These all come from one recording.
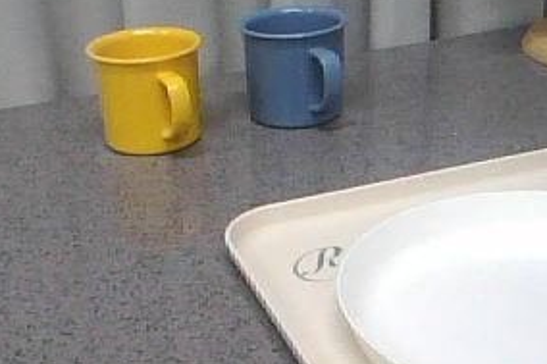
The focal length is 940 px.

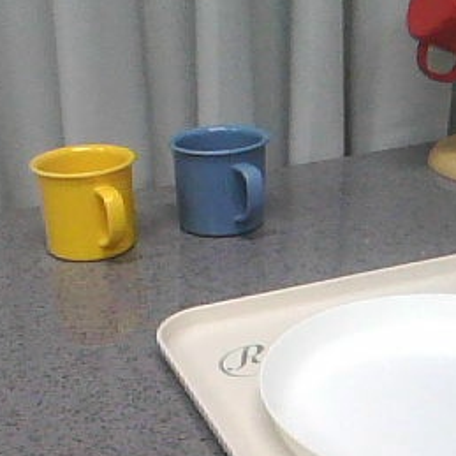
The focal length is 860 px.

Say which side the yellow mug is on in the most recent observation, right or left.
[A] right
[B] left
[B] left
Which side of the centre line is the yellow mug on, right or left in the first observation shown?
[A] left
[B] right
[A] left
